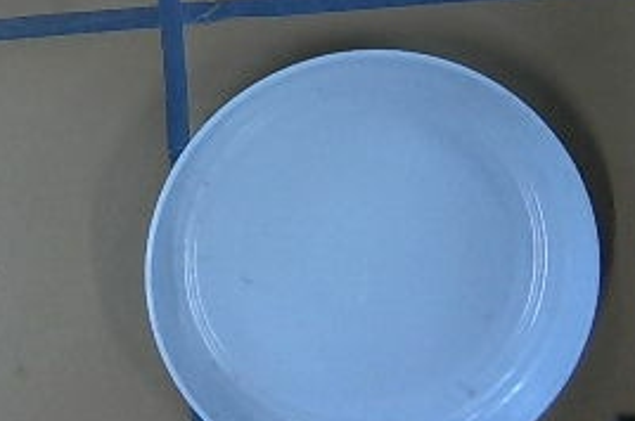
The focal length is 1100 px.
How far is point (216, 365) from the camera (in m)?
0.502
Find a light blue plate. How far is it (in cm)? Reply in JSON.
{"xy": [375, 244], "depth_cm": 49.8}
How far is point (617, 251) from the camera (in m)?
0.500
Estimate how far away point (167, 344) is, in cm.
49.2
